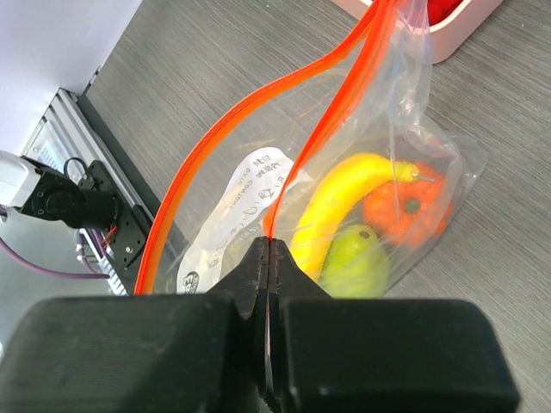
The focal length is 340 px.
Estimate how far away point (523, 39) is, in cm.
31.3
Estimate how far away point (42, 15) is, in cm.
57.1
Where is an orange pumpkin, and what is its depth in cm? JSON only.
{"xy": [417, 223], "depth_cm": 31.4}
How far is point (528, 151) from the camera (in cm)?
30.4
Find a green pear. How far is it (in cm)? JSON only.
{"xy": [368, 271], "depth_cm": 32.2}
